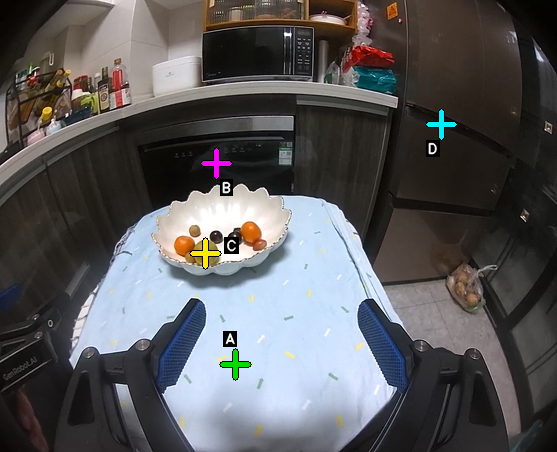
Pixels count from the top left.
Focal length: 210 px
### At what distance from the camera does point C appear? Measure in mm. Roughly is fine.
369 mm

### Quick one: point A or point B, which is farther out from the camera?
point B

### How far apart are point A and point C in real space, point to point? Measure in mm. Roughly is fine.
201 mm

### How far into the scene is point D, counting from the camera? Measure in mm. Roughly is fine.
483 mm

